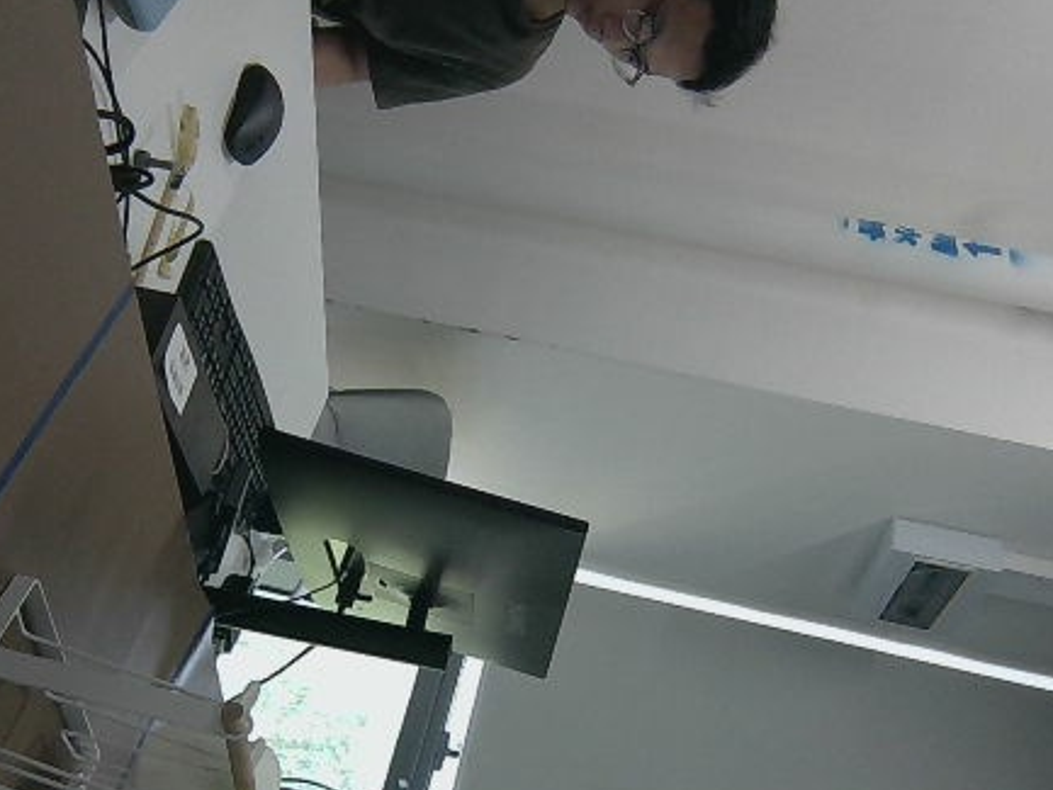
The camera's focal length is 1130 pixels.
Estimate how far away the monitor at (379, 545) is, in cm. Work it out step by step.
True size ~ 31.3 cm
Edges: (276, 515), (566, 600)
Apparent size = sqrt((566 - 276)**2 + (600 - 515)**2) = 302 px
Distance from the camera = focal length * true size / apparent size = 1130 * 31.3 / 302 = 117.1 cm
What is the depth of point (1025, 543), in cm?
250.0
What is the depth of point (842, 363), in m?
2.368
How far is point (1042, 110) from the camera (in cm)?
242.8
